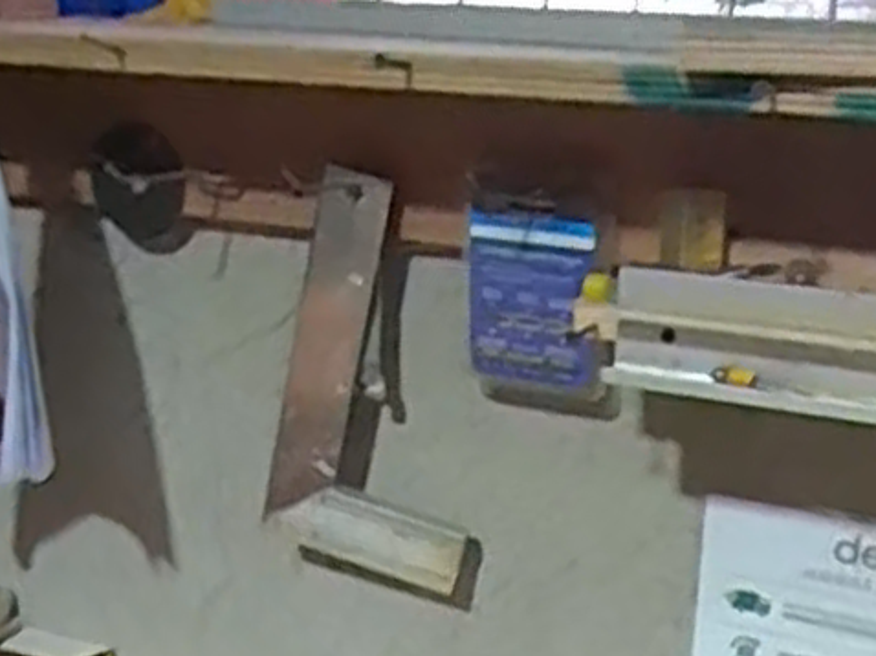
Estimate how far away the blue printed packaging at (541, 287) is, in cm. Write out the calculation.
Opposite edges: (532, 212), (532, 384)
Actual size ~ 10.1 cm
Apparent size = 384 - 212 = 172 px
Focal length ~ 1280 px
Distance from the camera = focal length * actual size / apparent size = 1280 * 10.1 / 172 = 75.2 cm
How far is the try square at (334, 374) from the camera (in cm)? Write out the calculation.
Opposite edges: (387, 180), (325, 565)
Actual size ~ 24.9 cm
Apparent size = sqrt((387 - 325)**2 + (565 - 180)**2) = 390 px
Distance from the camera = focal length * actual size / apparent size = 1280 * 24.9 / 390 = 81.7 cm
